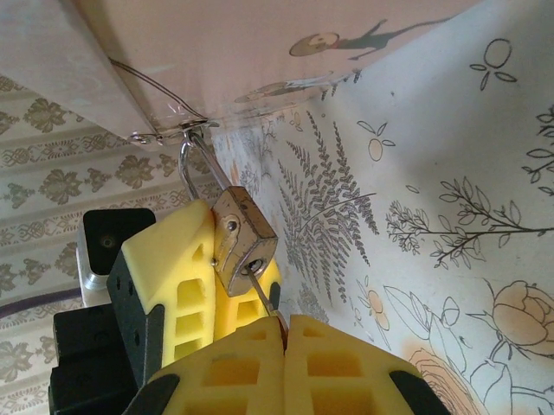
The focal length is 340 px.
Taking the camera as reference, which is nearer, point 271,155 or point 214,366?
point 214,366

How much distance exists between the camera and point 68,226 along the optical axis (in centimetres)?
62.4

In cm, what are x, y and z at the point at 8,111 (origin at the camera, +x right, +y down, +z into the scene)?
(-50.8, -18.0, 62.5)

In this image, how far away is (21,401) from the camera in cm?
57.4

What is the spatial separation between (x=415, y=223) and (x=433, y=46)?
5.0cm

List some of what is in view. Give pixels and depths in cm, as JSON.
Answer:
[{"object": "thin dark key", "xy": [262, 292], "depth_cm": 13.1}, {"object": "brass padlock", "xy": [241, 237], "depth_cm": 10.9}]

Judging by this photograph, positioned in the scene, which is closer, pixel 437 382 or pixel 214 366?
pixel 214 366

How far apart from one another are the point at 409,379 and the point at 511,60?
6.4 centimetres

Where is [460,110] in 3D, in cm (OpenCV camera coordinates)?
(4.2, -2.3, 7.8)

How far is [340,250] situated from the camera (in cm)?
16.7

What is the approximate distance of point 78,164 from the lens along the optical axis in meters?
0.641

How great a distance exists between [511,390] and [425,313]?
0.031m

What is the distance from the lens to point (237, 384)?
74 mm

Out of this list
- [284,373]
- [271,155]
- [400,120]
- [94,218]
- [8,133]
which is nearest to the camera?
[284,373]

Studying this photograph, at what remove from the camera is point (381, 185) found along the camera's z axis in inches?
4.67

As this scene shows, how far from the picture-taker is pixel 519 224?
71 mm

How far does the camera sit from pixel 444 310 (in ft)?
0.333

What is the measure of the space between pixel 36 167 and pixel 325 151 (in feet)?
2.192
